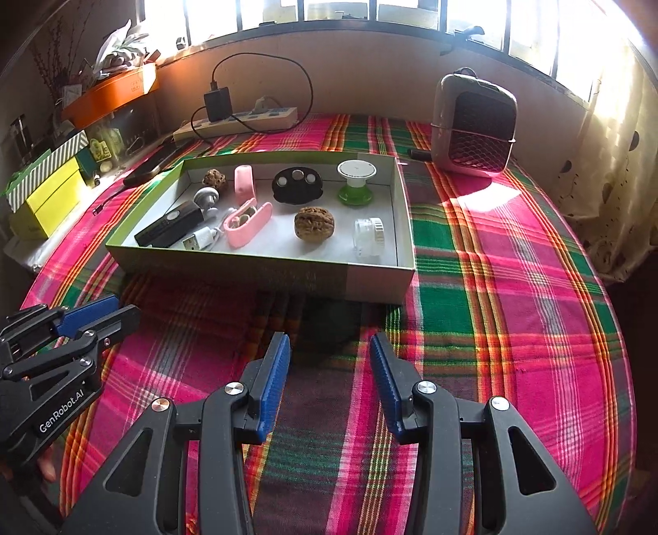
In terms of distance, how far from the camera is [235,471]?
1.79 inches

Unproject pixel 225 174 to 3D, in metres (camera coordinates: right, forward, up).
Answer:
(-0.115, 0.255, 0.115)

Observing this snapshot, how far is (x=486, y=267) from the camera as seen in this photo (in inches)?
6.97

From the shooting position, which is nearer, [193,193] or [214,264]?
[214,264]

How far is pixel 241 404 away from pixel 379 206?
20.0 cm

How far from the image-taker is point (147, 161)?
334 millimetres

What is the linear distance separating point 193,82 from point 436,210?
61.0 cm

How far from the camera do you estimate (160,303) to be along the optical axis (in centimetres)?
16.1

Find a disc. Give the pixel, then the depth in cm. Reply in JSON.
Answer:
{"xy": [296, 185], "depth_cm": 21.9}

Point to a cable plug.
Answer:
(202, 240)

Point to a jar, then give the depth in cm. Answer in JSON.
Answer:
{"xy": [369, 236], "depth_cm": 16.5}

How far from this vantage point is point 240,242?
0.623ft

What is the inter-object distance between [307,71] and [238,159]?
331mm

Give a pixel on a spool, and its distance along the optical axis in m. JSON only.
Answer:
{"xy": [356, 181], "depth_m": 0.207}

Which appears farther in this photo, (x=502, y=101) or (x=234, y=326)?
(x=502, y=101)

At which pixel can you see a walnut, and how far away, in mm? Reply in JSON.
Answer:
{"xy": [214, 178], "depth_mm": 222}

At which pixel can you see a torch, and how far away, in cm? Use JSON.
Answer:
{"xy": [170, 225], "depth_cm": 18.2}

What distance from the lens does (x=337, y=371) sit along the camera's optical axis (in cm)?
13.3

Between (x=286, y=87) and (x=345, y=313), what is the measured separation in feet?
1.66

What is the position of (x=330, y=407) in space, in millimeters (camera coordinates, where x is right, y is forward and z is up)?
(2, 120, -69)

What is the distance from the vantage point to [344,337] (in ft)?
0.48

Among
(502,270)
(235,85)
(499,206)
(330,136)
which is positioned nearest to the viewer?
(502,270)

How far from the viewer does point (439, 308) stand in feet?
0.51
